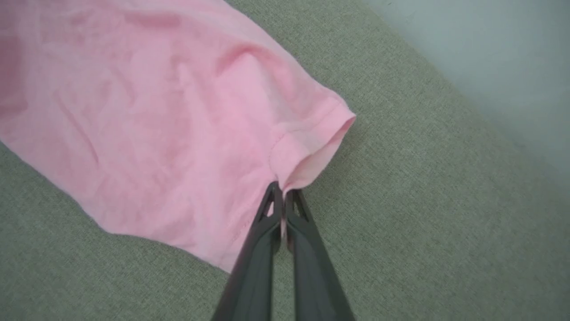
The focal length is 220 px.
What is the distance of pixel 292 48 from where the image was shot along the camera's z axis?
18.9 cm

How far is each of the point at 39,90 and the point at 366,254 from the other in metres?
0.263

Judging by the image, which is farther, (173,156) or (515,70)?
(515,70)

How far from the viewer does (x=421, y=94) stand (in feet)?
0.662

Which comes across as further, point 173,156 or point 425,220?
point 425,220

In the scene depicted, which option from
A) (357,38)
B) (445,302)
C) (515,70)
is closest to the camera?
(445,302)

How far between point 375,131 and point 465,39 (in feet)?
0.638

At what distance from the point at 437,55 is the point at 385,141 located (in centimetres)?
20.6

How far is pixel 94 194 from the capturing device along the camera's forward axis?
142 mm

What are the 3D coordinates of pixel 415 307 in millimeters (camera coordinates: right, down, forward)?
(102, 114, 164)

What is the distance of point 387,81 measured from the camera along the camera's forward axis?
19.8 cm

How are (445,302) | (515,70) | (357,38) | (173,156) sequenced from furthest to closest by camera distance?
(515,70) → (357,38) → (445,302) → (173,156)

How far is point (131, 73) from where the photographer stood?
0.148 m

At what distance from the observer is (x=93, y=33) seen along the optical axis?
0.497 ft

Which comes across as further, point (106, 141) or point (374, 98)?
point (374, 98)

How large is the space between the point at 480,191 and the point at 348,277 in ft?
0.473

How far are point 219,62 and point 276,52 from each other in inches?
1.52

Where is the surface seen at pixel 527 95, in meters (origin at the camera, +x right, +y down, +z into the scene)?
(0.290, -0.076, 0.244)

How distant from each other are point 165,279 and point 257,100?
136 mm

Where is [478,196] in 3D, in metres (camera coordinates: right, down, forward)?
(0.173, 0.033, 0.189)

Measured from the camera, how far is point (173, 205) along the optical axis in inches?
5.46

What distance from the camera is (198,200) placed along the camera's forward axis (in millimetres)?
134

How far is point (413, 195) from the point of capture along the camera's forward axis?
0.179 m
